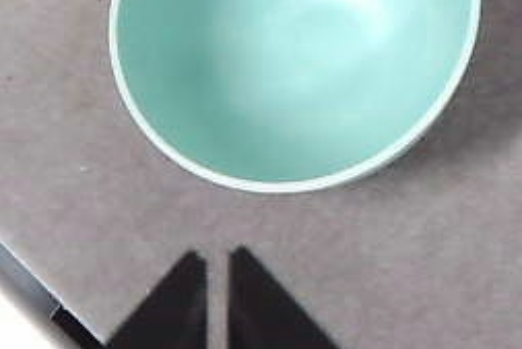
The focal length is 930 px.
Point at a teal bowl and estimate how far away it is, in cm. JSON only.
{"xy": [294, 9], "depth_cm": 34.6}
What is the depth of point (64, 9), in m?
0.386
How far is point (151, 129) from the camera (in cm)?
27.1
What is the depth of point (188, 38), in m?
0.334
